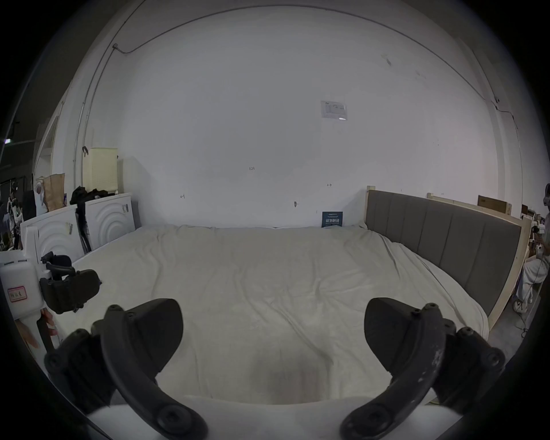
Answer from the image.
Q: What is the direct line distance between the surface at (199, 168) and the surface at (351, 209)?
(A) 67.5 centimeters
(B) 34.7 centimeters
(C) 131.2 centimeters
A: (C)
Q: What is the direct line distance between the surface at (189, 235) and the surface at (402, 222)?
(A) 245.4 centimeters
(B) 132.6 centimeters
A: (B)
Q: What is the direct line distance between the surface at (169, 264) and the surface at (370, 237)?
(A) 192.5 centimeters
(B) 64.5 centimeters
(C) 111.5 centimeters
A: (C)
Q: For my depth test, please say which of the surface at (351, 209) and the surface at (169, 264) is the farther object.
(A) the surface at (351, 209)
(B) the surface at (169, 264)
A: (A)
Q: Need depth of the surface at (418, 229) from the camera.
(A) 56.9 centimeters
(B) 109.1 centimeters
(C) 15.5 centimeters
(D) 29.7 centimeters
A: (A)
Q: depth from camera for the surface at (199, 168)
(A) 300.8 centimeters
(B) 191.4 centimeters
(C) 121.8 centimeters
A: (C)
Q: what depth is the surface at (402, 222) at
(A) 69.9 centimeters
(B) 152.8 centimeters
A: (A)
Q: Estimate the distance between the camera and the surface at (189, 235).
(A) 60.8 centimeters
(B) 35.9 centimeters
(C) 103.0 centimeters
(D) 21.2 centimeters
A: (C)
